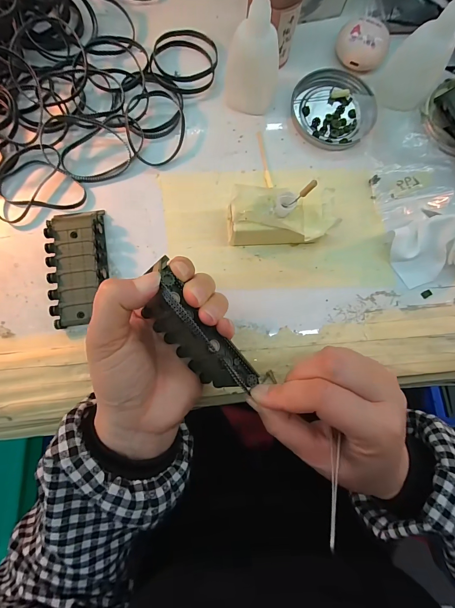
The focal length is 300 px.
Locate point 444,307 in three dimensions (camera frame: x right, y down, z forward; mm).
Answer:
(189, 3, 258)

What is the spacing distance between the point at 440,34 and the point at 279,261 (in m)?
0.21

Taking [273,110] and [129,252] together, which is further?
[273,110]

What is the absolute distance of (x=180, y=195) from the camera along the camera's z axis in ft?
0.87

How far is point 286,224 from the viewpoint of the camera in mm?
230

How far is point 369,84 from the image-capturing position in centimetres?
28.4

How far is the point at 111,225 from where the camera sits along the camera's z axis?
25.8cm

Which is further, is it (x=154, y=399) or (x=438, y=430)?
(x=438, y=430)

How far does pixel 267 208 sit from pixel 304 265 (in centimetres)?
6.1

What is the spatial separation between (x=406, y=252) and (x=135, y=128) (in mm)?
260

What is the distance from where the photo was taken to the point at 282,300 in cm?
25.4

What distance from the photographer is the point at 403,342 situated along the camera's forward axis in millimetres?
251

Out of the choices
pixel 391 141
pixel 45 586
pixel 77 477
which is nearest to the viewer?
pixel 77 477

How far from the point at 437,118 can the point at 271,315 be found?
25.4 centimetres

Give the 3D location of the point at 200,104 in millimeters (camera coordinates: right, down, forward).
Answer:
(-26, -189, 281)

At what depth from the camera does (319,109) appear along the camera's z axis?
0.936 feet

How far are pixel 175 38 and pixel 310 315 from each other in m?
0.29

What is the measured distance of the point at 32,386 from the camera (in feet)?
0.74

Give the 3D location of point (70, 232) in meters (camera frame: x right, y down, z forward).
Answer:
(-0.128, -0.058, 0.242)

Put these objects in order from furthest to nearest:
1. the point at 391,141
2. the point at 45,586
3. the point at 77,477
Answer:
the point at 391,141 > the point at 45,586 > the point at 77,477

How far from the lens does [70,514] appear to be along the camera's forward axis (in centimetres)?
19.4

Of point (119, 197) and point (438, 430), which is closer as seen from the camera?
point (438, 430)

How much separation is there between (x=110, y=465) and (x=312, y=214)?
0.23 m
